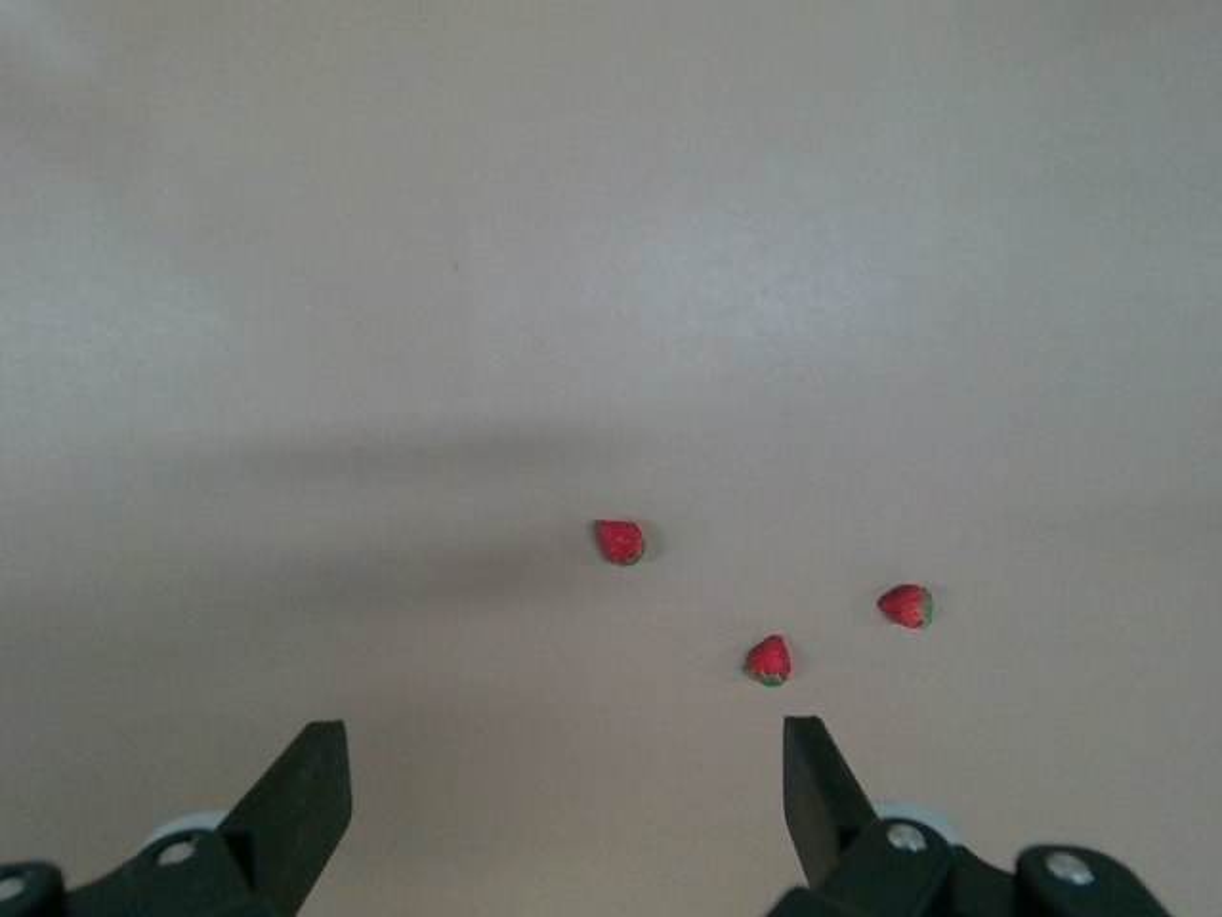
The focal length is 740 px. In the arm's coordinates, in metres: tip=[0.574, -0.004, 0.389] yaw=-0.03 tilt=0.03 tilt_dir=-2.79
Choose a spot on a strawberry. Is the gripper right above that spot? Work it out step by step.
Strawberry: at (621, 539)
Spot straight below the gripper: (610, 474)
Offset right in the picture ≈ 0.007 m
Offset up in the picture ≈ -0.049 m
Picture right, in the arm's axes = (cos(yaw), sin(yaw)) = (cos(-0.03), sin(-0.03)) = (1.000, -0.030)
Picture up, in the arm's axes = (-sin(yaw), cos(yaw)) = (0.030, 1.000)
Move = offset right × picture right + offset up × picture up = 0.007 × (1.000, -0.030) + (-0.049) × (0.030, 1.000) = (0.006, -0.049) m
Target = tip + move = (0.574, -0.004) + (0.006, -0.049) = (0.580, -0.053) m
Distance to move = √(0.006² + (-0.049)²) = 0.049 m
Lined up (within 0.02 m)? 0.049 ≥ 0.02, so no
